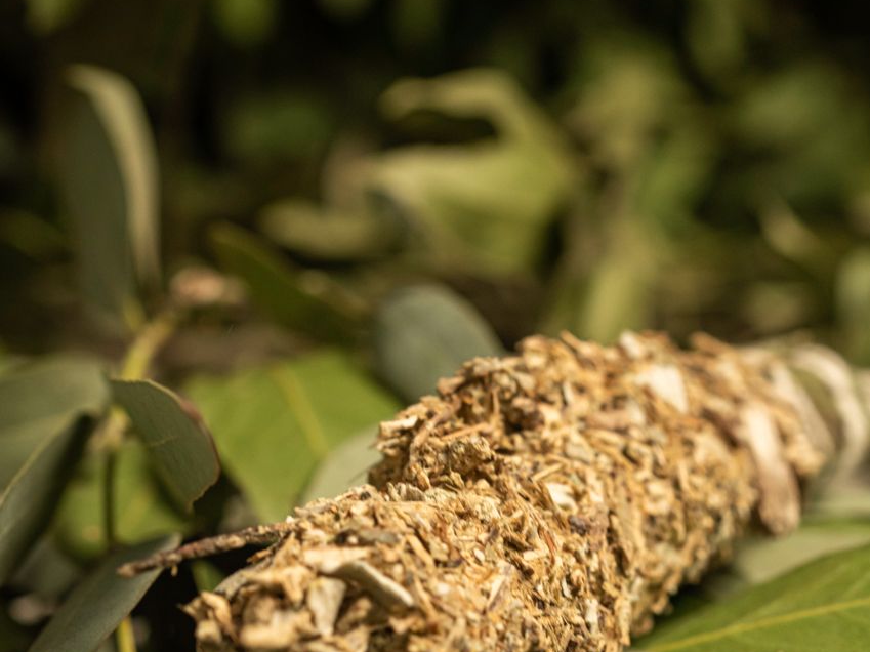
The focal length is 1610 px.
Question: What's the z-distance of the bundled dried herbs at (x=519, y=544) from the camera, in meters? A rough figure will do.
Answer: 0.27

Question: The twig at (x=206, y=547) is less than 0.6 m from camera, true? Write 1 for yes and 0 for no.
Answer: 1

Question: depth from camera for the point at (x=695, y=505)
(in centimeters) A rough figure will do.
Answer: 32

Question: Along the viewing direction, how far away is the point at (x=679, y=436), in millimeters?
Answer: 321

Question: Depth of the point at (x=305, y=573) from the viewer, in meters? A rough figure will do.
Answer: 0.24

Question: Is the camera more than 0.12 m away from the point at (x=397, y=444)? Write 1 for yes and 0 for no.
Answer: 1

